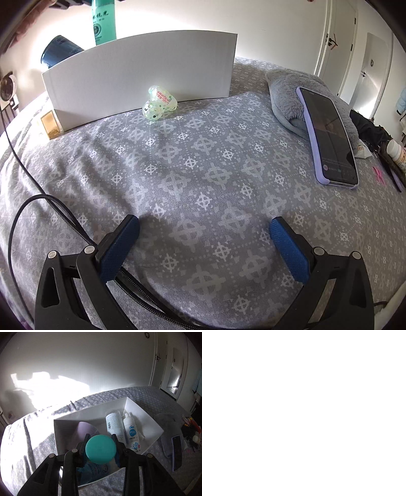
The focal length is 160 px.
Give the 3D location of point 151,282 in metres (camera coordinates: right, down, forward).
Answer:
(-0.042, 0.089, 0.098)

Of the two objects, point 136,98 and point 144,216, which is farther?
point 136,98

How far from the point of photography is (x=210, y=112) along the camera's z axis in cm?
20.9

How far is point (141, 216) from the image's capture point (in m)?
0.131

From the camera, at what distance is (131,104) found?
206 mm

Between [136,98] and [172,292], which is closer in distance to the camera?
[172,292]

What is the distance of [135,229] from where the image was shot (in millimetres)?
114

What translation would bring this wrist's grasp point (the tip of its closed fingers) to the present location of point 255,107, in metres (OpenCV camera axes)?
(0.080, -0.137, 0.092)

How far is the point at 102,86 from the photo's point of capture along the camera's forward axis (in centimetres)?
16.5

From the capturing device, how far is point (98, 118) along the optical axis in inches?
8.04

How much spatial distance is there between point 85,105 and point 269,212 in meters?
0.288

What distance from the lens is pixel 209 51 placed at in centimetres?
16.9

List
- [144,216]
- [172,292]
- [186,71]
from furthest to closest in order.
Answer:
[186,71]
[144,216]
[172,292]

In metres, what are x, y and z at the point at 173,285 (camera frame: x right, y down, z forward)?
(-0.024, 0.089, 0.099)

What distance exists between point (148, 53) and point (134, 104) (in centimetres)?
8.4

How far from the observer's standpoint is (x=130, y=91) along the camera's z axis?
18.9 centimetres

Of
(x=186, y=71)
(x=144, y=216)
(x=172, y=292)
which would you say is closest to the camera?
(x=172, y=292)

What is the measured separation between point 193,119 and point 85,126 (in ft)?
0.598

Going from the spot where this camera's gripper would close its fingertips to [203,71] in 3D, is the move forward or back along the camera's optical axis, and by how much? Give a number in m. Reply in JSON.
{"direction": "forward", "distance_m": 0.063}

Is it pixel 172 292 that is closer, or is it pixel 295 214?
pixel 172 292

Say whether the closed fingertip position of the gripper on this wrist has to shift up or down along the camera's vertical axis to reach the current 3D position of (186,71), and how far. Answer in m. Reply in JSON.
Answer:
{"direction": "up", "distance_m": 0.178}

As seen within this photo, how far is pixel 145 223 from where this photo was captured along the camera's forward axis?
12.8 cm

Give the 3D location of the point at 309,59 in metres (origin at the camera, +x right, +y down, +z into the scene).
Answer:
(1.394, -1.477, 1.296)

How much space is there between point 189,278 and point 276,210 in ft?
0.329

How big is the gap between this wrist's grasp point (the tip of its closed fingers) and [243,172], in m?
0.062

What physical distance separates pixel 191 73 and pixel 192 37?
5.7cm

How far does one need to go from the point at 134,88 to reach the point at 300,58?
6.917ft
